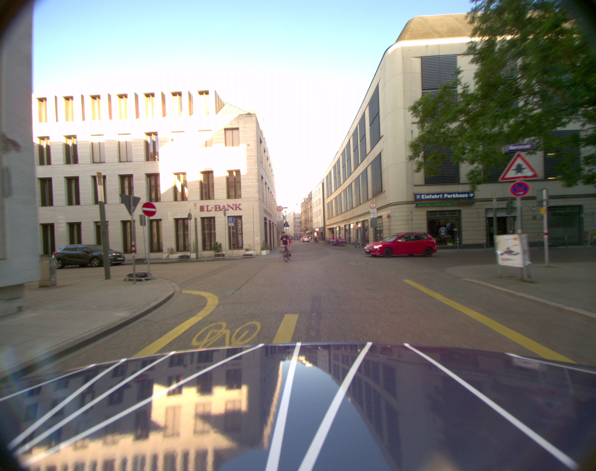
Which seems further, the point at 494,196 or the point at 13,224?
the point at 494,196

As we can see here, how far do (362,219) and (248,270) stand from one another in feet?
70.0

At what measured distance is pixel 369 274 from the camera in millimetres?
7407

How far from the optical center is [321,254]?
15330mm

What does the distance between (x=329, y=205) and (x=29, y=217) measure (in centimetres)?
4950

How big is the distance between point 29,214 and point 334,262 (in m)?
9.80

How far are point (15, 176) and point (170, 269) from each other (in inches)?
333

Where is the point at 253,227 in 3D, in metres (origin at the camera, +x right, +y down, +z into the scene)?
(-4.02, -0.88, 18.32)

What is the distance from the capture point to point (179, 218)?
60.7 feet

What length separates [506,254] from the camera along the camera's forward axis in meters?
5.87

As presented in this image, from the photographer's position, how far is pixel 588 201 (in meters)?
17.7

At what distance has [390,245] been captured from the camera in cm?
1238

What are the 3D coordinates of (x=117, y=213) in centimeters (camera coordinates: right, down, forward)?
(-1602, -214, 1849)

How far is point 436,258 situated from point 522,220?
13684mm

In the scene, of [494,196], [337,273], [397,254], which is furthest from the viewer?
[494,196]

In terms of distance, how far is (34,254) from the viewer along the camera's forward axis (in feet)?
14.9

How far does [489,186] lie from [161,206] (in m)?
28.4

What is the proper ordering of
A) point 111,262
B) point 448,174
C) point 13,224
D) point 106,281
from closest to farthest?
point 13,224 → point 106,281 → point 111,262 → point 448,174

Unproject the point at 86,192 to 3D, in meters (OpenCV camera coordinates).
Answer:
(-18.86, -4.03, 18.51)

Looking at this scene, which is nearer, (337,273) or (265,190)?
(337,273)

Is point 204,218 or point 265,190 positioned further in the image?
point 265,190

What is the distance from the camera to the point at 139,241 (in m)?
18.5

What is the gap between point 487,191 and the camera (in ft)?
58.5
